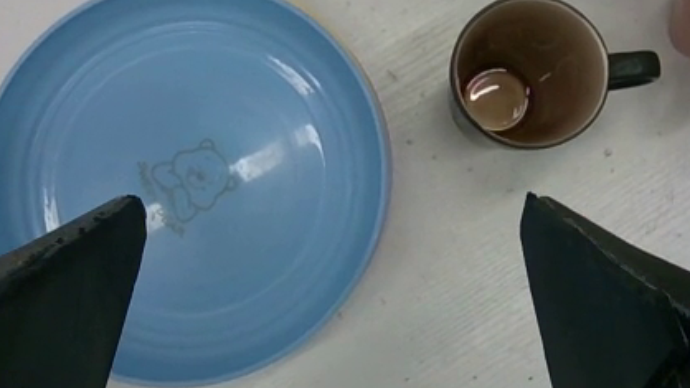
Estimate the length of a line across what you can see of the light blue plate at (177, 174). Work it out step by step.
Actual size: about 19.6 cm
Edges: (43, 37), (335, 310)
Size in pixels = sqrt((335 - 43)^2 + (310 - 37)^2) = 400 px
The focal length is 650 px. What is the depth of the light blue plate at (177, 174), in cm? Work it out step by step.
Distance from the camera = focal length * actual size / size in pixels = 650 * 19.6 / 400 = 31.9 cm
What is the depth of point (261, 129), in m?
0.335
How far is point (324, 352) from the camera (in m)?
0.340
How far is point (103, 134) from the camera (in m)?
0.331
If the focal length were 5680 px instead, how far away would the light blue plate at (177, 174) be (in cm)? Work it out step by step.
Distance from the camera = focal length * actual size / size in pixels = 5680 * 19.6 / 400 = 278.3 cm
